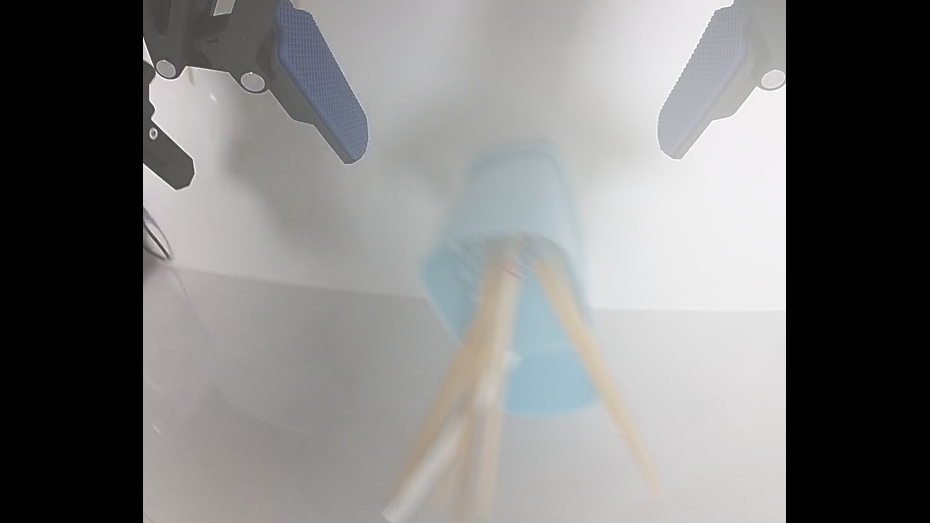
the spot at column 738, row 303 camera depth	305 millimeters
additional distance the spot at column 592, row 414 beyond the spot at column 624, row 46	38 millimeters
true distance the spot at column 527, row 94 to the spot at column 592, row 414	242 millimeters
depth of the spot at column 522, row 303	229 millimeters
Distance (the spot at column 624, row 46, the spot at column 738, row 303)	289 millimeters
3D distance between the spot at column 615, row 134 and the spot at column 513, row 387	206 millimeters
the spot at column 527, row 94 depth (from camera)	241 millimeters
